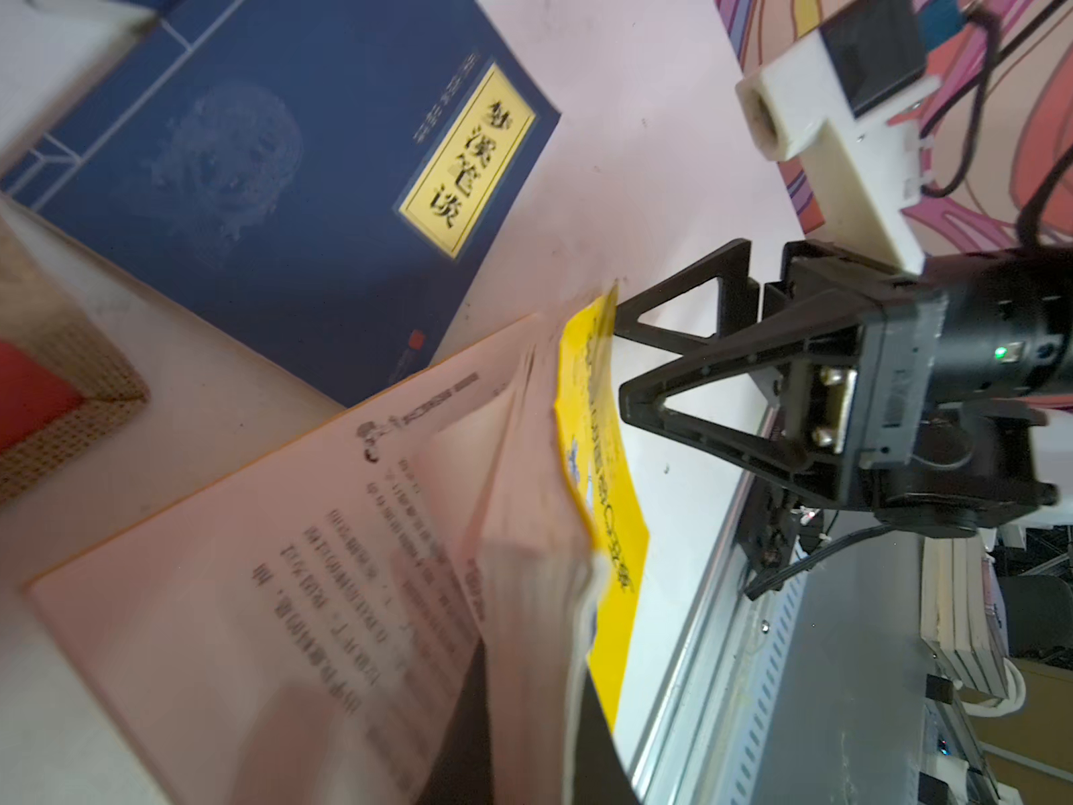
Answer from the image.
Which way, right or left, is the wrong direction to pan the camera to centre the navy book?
Right
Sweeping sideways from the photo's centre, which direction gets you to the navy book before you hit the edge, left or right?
Left
